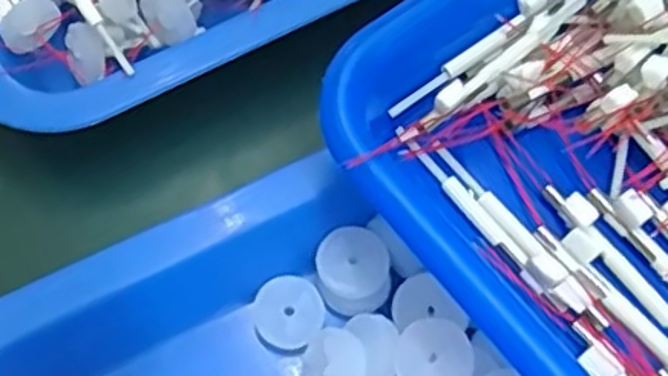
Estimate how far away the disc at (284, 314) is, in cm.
25.6
